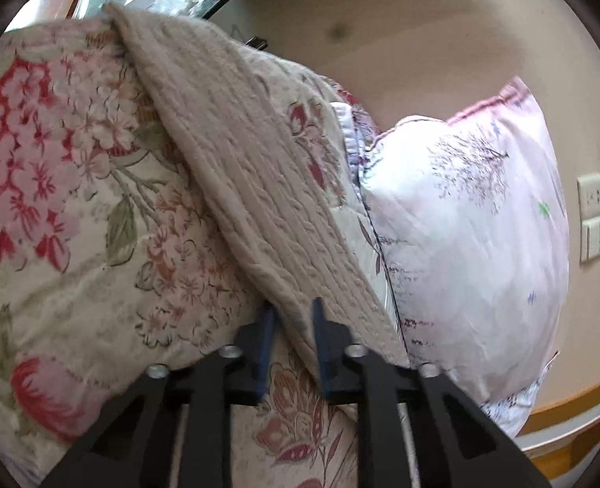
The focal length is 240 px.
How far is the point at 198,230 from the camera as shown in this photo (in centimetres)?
9.0

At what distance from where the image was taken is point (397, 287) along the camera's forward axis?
286 mm

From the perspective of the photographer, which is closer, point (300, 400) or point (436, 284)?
point (300, 400)

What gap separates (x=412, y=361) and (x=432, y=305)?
0.407 feet

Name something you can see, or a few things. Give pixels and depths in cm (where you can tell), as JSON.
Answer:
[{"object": "cream cable-knit sweater", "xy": [257, 194]}, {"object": "pale pillow", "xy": [473, 242], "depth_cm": 22.3}]

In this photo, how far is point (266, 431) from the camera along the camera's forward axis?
0.097 m

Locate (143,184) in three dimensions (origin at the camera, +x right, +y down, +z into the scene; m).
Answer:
(-0.056, -0.021, 0.072)

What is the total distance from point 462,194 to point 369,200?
0.112 m

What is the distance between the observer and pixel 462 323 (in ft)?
0.801

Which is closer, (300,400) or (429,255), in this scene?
(300,400)

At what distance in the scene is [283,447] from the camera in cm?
10.4

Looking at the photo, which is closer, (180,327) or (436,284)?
(180,327)

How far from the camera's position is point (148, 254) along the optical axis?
71 millimetres

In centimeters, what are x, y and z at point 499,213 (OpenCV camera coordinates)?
(23.5, -3.7, 21.2)

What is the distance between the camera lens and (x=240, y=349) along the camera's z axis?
78 mm

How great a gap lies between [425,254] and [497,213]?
4.29 inches

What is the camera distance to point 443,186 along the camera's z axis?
22.7 centimetres

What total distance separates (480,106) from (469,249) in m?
0.206
